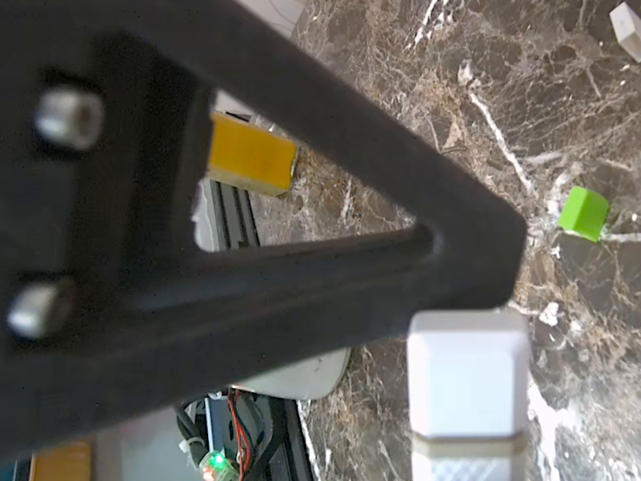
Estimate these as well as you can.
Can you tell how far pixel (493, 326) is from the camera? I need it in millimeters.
76mm
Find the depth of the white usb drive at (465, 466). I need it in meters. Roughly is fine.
0.08m
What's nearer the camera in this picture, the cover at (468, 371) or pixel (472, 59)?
the cover at (468, 371)
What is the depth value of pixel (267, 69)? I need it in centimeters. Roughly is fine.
7cm
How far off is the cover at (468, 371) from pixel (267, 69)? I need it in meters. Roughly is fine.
0.05m
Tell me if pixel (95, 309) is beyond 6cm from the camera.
yes
